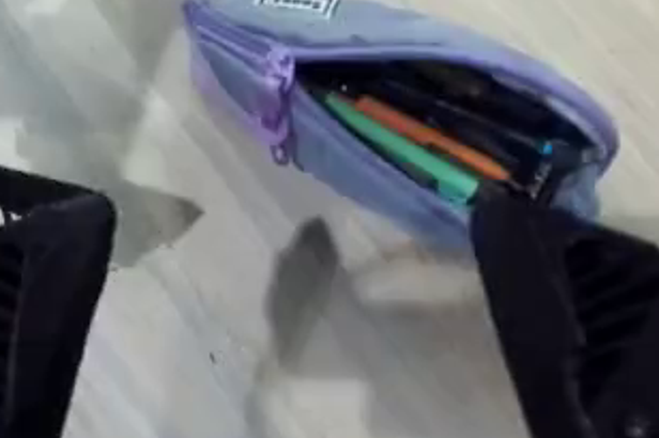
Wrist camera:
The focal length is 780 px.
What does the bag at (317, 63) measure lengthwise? 21.4cm.
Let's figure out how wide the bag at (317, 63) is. 8.4cm.
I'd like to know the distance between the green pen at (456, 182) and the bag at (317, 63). 8.8cm.
